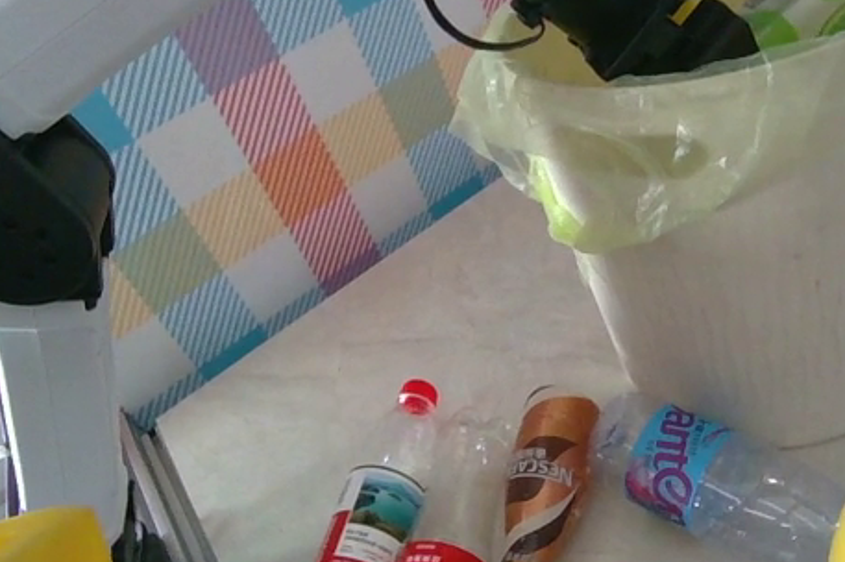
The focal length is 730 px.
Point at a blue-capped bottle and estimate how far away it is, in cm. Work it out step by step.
Position in the image: (736, 494)
Opposite edges: (695, 536), (740, 433)
Apparent size = √((740 − 695)² + (536 − 433)²) = 112 px
Real size ≈ 6.9 cm
Depth = focal length × real size / apparent size = 730 × 6.9 / 112 = 45.0 cm
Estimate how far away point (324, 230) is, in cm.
87.7
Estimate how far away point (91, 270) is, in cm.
35.4
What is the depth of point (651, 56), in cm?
35.5
